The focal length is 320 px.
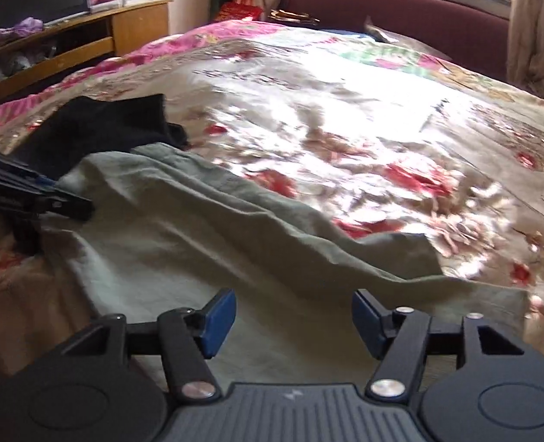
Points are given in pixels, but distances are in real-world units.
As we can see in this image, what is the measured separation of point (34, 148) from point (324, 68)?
2.010 ft

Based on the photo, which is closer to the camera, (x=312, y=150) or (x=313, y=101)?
(x=312, y=150)

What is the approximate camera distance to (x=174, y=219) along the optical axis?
247 millimetres

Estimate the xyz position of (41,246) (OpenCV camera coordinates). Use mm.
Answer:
(-210, 23, 237)

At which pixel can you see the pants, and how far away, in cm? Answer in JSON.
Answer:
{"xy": [211, 240], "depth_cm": 23.7}

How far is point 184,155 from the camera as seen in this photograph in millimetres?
313

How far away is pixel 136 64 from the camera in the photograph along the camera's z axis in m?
0.80

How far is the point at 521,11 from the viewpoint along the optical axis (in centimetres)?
116.1

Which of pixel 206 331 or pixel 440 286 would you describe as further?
pixel 440 286

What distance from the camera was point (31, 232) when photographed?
236 mm

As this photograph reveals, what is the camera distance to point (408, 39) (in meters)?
1.60

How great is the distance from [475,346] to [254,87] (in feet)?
1.89

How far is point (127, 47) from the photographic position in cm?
125.1

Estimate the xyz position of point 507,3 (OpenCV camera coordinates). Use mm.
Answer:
(1472, -1409, 1283)

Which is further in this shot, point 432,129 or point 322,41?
point 322,41

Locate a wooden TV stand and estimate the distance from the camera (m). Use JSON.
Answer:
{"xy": [81, 37], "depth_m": 1.086}

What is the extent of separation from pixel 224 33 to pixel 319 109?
76.8 centimetres

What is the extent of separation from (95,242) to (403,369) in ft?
0.78

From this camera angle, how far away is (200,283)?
214 mm
